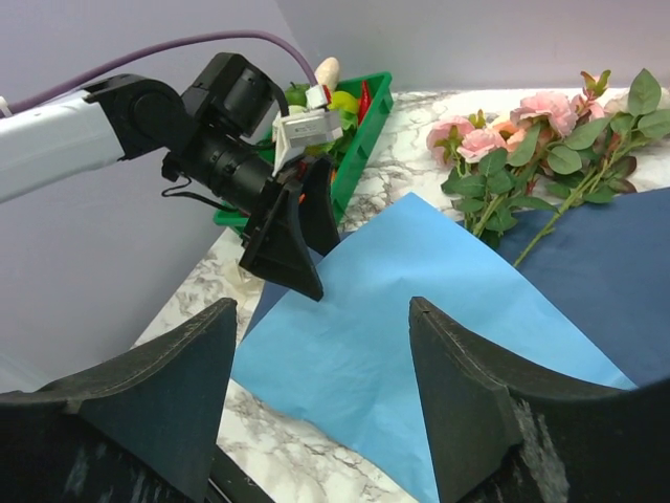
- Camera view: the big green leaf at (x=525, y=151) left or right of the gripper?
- Right
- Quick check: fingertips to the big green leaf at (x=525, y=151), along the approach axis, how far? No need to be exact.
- 0.33 m
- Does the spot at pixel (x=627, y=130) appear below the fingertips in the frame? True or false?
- False
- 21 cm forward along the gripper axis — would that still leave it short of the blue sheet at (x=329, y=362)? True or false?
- False
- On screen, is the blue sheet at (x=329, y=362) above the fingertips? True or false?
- False
